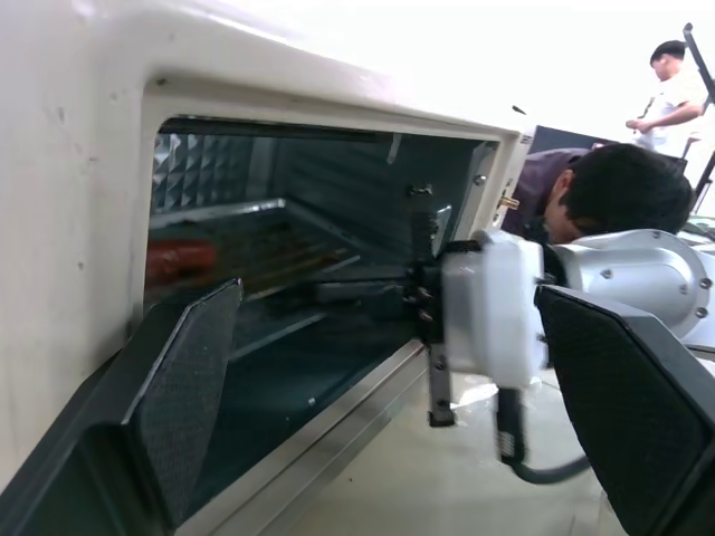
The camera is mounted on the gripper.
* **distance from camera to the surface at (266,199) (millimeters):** 450
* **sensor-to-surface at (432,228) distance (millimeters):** 232
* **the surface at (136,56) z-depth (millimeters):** 74
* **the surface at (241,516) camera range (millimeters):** 166
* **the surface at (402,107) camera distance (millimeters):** 146
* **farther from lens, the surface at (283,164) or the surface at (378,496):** surface at (283,164)
